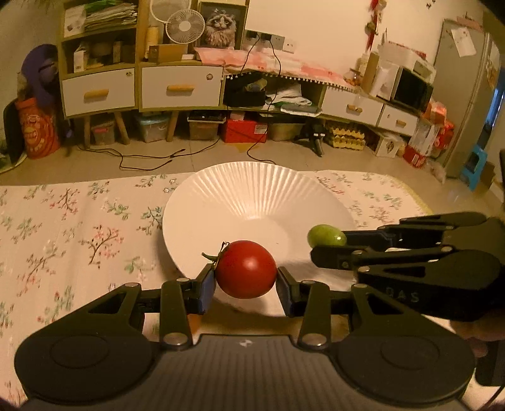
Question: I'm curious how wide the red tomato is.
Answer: About 36 mm.

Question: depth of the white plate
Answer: Depth: 298 mm.

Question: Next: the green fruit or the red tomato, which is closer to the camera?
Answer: The red tomato is in front.

